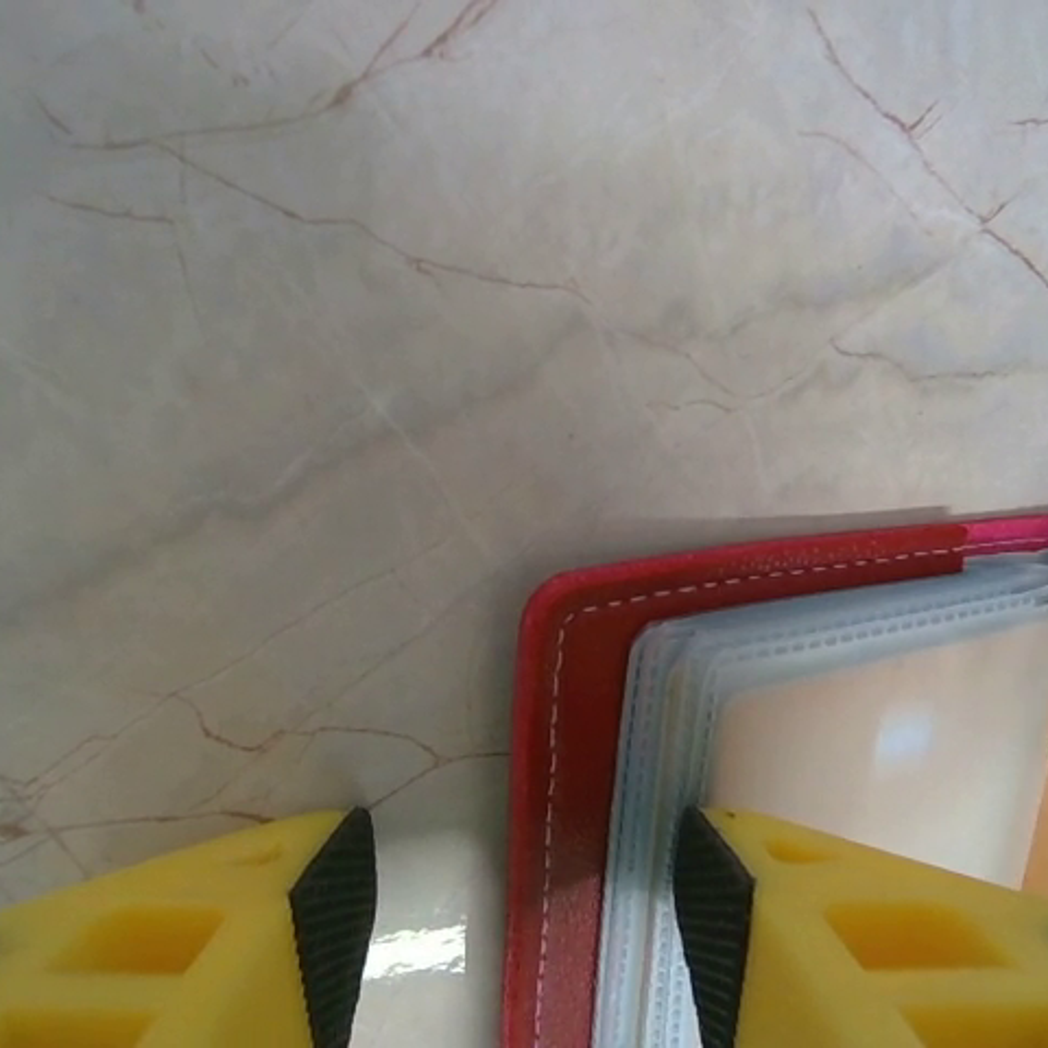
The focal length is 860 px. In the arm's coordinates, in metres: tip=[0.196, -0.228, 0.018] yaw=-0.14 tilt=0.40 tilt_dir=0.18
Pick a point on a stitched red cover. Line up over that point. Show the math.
Stitched red cover: pixel (581, 621)
Spot straight below the gripper: (520, 842)
Gap right in the picture ≈ 0.008 m
Gap up in the picture ≈ 0.025 m
Picture right, in the arm's axes = (cos(yaw), sin(yaw)) = (cos(-0.14), sin(-0.14)) = (0.990, -0.140)
Picture up, in the arm's axes = (-sin(yaw), cos(yaw)) = (0.140, 0.990)
Move = gap right · picture right + gap up · picture up = 0.008 · (0.990, -0.140) + 0.025 · (0.140, 0.990) = (0.011, 0.024) m
Target = tip + move = (0.196, -0.228) + (0.011, 0.024) = (0.207, -0.204) m
Distance to move = √(0.011² + 0.024²) = 0.026 m
Lined up before the move (within 0.02 m)? 0.026 ≥ 0.02, so no
